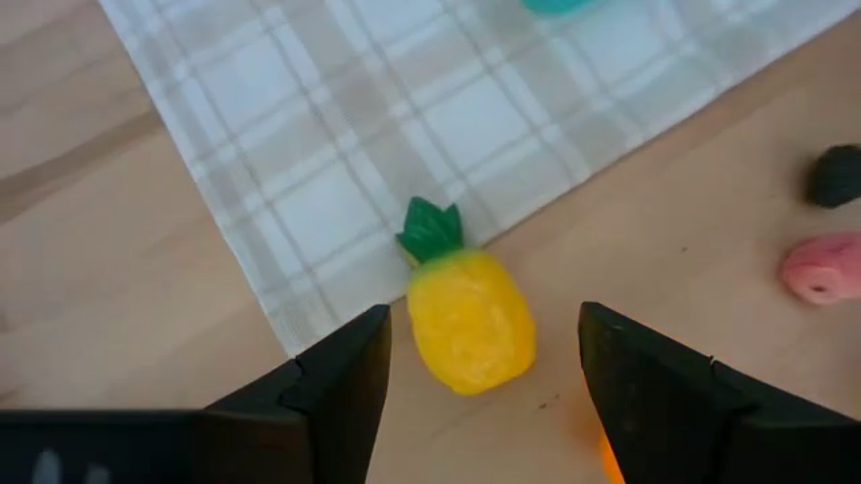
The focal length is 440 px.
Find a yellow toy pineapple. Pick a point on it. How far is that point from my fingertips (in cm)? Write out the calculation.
Where the fingertips would meet: pixel (475, 322), depth ≈ 11.0 cm
Yellow toy pineapple: pixel (474, 327), depth ≈ 15.8 cm
Ahead = object depth − fingertip depth = 15.8 − 11.0 = 4.8 cm
Right of the fingertips ≈ 0.4 cm
Down from the fingertips ≈ 1.0 cm
Distance = √(ahead² + right² + down²) = √(4.8² + 0.4² + 1.0²) = 4.9 cm
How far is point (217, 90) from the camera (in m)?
0.196
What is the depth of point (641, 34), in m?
0.199
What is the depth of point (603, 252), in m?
0.197
